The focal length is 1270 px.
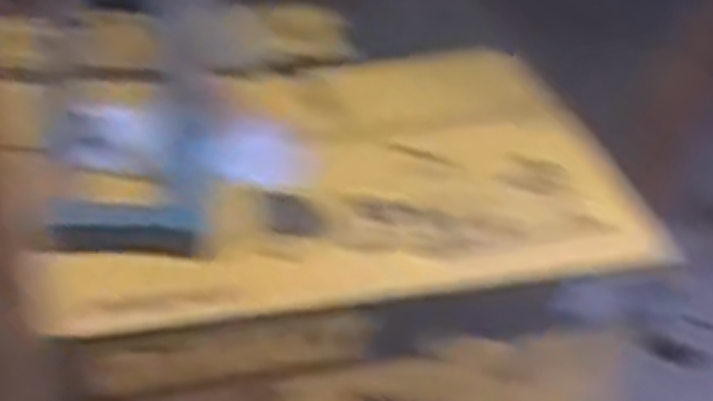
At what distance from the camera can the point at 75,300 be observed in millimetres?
1499

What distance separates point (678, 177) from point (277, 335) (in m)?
1.017

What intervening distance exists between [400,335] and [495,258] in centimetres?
17.1

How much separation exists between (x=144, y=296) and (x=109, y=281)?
51mm

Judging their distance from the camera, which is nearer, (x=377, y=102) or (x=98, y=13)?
(x=377, y=102)

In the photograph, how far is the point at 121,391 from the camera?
161.3 cm

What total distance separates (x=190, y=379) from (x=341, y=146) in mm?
417

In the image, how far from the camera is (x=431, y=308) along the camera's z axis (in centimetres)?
170.3

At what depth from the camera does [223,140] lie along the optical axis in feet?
5.850

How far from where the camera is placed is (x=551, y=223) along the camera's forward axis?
69.92 inches

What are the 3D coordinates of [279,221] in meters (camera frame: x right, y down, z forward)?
(-0.103, 0.028, 1.720)

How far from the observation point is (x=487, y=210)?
1.802 m

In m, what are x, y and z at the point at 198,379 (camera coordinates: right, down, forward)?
(-0.200, 0.227, 1.634)

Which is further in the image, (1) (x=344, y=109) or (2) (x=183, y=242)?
(1) (x=344, y=109)

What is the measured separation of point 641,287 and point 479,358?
0.822 ft

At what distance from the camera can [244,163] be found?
5.756ft

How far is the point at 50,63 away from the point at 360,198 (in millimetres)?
611

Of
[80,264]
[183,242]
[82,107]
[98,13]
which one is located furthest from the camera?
[98,13]

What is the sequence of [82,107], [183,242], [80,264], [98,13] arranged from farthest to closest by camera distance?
[98,13]
[82,107]
[183,242]
[80,264]

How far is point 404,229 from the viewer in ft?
5.796

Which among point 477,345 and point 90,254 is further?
point 477,345

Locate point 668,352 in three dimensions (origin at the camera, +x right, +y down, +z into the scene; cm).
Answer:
(55.0, 26.8, 221.6)

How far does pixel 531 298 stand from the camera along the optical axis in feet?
5.731
